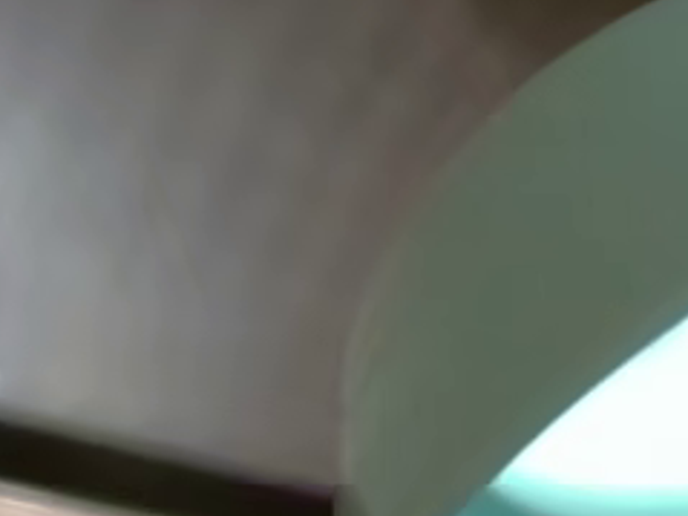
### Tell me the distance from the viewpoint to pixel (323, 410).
Close to 25.7 cm.

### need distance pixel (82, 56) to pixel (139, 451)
Approximately 10.8 cm.

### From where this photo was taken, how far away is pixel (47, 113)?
I'd say 20.4 cm.

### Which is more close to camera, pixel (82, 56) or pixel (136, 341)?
The closer one is pixel (82, 56).

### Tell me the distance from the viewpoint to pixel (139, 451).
It's 25.0 cm away.

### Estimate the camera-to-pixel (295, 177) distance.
Depth: 22.4 cm.

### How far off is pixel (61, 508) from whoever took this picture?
About 25.4 cm.

